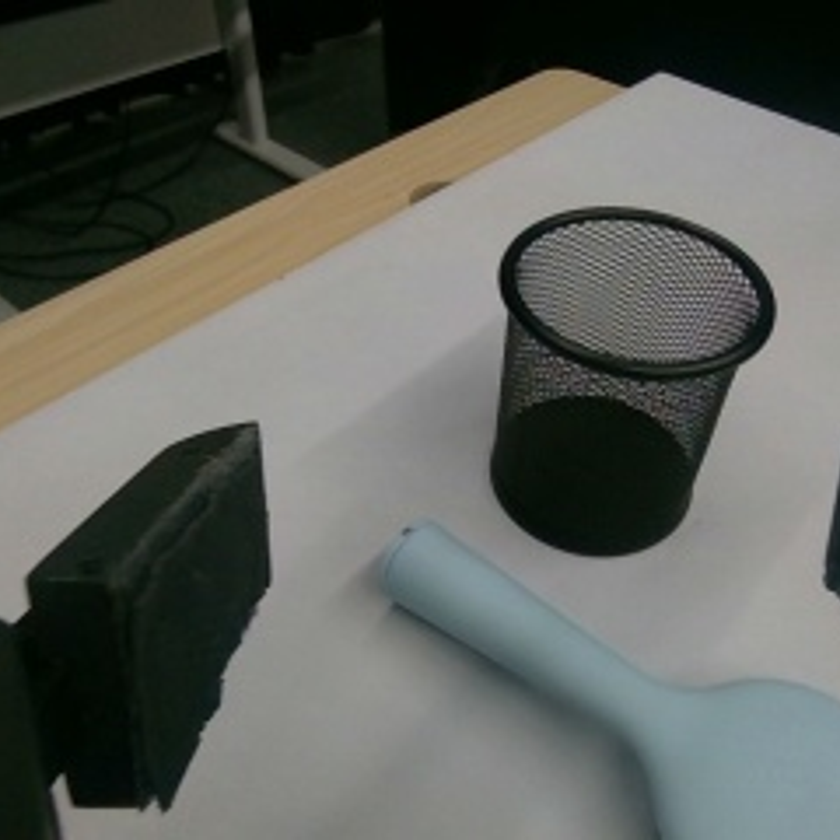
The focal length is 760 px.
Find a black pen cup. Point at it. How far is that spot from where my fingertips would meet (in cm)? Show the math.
Where the fingertips would meet: pixel (547, 470), depth ≈ 11.4 cm
Black pen cup: pixel (631, 376), depth ≈ 21.9 cm
Forward = object depth - fingertip depth = 21.9 - 11.4 = 10.5 cm
Right of the fingertips ≈ 3.3 cm
Down from the fingertips ≈ -2.0 cm
Straight-line distance = sqrt(forward^2 + right^2 + down^2) = sqrt(10.5^2 + 3.3^2 + (-2.0)^2) = 11.2 cm
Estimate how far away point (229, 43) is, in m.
1.683
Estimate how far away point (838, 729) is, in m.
0.211
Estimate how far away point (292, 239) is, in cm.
46.4
